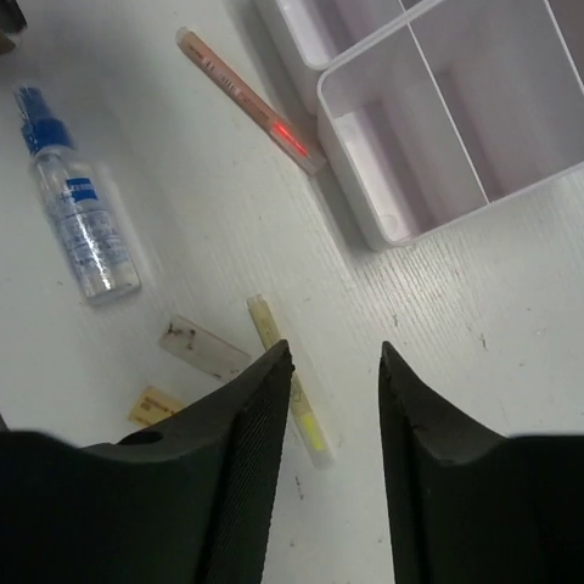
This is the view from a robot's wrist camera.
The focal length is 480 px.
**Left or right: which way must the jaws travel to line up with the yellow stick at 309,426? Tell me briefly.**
Left, I think.

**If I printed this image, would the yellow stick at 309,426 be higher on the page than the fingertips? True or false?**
False.

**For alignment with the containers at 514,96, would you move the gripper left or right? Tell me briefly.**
Right, as far as I can tell.

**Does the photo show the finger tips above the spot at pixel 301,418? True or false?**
True.

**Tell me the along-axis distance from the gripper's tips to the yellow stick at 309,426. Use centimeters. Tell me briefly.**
Close to 4.8cm.

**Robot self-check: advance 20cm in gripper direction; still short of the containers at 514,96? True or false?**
false

